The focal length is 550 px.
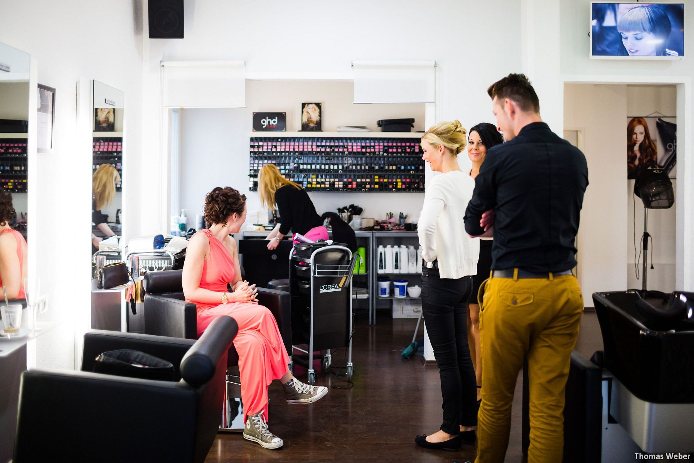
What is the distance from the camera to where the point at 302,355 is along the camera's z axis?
4.69m

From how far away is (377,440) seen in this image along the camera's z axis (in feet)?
9.93

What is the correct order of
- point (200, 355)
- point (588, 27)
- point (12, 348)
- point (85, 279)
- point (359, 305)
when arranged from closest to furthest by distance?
point (200, 355) → point (12, 348) → point (85, 279) → point (588, 27) → point (359, 305)

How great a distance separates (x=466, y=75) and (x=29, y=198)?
328 cm

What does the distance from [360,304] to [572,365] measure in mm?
4714

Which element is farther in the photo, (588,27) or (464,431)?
(588,27)

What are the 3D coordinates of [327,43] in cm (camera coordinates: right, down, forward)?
(-16, -154, 453)

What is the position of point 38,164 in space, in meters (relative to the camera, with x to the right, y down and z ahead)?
(-1.69, -0.37, 3.04)

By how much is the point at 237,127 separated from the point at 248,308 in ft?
14.6

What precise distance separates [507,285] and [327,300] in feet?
7.10

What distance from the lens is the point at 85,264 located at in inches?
141

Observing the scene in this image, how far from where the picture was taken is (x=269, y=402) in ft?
11.8

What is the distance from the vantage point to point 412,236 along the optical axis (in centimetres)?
666

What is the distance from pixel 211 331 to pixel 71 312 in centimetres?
181

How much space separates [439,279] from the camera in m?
2.77

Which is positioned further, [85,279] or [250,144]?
[250,144]

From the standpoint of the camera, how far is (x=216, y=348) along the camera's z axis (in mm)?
1993

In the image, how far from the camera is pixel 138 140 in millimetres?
4559

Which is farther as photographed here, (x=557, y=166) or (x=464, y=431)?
(x=464, y=431)

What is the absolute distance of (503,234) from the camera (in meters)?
2.00

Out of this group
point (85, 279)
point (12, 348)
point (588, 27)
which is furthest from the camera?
point (588, 27)

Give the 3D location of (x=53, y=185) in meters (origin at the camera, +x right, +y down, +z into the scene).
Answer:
(-1.71, -0.27, 3.23)

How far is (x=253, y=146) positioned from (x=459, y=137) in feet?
14.9
